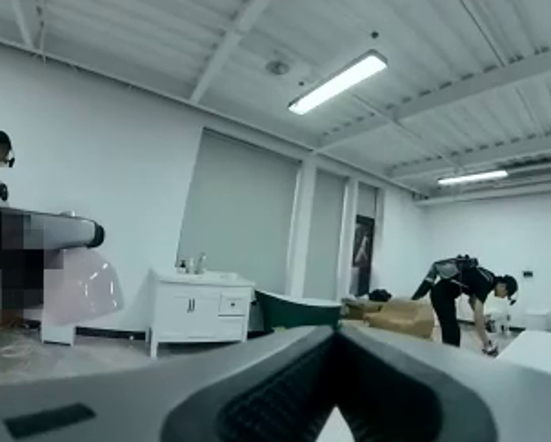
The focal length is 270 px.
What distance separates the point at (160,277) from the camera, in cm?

~255.1 cm

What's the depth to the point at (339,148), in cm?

~393.1 cm

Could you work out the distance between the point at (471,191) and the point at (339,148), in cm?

~244.5 cm

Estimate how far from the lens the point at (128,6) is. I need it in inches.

~71.2 in

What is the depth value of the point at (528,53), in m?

~1.356 m

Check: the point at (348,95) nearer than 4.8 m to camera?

yes

